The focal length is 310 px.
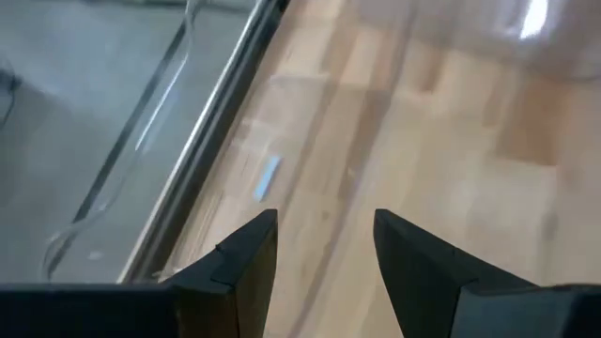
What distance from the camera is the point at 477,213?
22.4 cm

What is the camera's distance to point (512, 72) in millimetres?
244

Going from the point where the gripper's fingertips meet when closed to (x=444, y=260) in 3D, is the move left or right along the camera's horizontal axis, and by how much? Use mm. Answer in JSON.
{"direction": "right", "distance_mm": 22}

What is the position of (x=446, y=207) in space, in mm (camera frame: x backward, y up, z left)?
(-232, -28, -111)

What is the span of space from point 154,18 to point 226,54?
6.223ft

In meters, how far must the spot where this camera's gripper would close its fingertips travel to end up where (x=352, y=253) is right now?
0.147

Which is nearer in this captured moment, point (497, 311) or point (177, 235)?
point (497, 311)

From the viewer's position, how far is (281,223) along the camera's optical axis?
0.272 m

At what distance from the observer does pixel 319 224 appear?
261 millimetres

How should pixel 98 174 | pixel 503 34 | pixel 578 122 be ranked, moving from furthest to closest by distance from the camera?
1. pixel 98 174
2. pixel 503 34
3. pixel 578 122

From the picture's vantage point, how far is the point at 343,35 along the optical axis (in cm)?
31.0

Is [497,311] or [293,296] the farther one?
[293,296]

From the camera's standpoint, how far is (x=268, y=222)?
91 mm

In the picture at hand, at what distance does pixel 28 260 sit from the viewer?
62.80 inches

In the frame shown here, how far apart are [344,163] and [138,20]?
2160 mm

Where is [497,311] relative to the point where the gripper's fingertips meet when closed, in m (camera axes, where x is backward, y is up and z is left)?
(0.059, -0.004, -0.022)

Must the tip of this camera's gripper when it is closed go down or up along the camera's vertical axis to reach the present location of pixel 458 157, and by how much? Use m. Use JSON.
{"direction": "up", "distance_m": 0.030}

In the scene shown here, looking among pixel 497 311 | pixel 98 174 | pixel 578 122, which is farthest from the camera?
pixel 98 174

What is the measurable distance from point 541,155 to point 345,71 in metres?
0.176

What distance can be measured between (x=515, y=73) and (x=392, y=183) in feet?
0.435

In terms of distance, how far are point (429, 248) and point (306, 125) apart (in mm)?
228

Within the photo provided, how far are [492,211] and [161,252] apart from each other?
0.287 meters

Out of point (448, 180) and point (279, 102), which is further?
point (279, 102)

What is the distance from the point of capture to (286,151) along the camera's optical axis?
0.954 ft

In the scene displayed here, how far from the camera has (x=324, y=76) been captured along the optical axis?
0.990ft

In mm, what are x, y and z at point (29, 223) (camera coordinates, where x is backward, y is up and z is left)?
(-1663, -292, 1510)

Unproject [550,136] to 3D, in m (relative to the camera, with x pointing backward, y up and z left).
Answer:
(-0.222, 0.026, -0.183)
